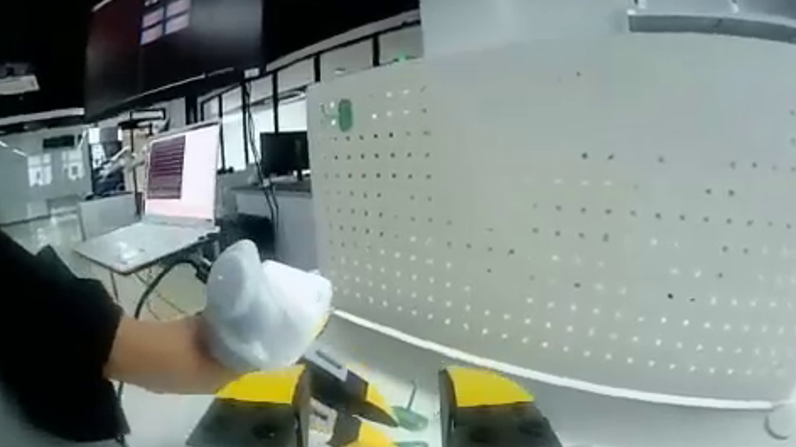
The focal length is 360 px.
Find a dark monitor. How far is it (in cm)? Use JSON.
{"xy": [285, 150], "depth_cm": 302.7}
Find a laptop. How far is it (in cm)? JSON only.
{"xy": [176, 221], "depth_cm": 78.2}
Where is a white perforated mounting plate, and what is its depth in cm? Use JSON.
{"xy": [611, 213], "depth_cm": 27.8}
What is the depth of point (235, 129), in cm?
492.4
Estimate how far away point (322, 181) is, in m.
0.54
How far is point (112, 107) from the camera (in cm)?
70.7
